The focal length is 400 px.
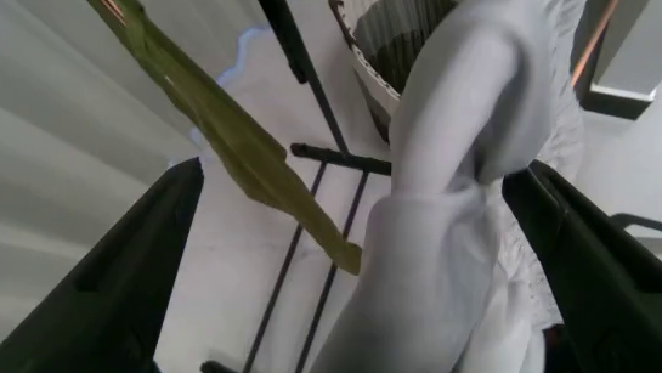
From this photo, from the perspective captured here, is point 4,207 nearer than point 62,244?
Yes

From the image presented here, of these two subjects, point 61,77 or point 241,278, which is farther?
point 241,278

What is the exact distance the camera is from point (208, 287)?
4.130ft

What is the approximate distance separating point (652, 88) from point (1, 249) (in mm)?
1728

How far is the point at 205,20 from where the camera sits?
1.34m

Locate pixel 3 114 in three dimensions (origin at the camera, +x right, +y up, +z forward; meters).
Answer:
(-0.755, 0.165, 0.872)

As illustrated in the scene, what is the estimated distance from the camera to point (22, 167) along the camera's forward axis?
3.117 feet

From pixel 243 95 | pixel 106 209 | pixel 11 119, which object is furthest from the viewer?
pixel 243 95

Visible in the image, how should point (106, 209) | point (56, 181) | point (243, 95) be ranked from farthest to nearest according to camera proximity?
point (243, 95) → point (106, 209) → point (56, 181)

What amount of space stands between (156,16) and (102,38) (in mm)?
203

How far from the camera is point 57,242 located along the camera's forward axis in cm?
108.6

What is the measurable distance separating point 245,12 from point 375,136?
0.73 meters

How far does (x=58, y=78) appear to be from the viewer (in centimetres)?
96.9

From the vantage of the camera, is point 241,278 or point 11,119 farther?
point 241,278

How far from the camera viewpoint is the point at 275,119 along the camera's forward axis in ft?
4.70

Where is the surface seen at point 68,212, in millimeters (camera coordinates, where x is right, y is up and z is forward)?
(-753, -74, 1103)

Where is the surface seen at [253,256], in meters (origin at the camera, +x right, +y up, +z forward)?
(-0.248, -0.227, 1.262)

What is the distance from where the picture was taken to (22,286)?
1044 mm

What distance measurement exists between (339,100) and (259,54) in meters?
0.43

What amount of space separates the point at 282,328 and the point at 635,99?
3.846 ft

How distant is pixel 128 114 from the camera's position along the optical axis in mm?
1177

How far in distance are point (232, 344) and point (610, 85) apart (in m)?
1.29

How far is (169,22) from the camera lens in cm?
121.3
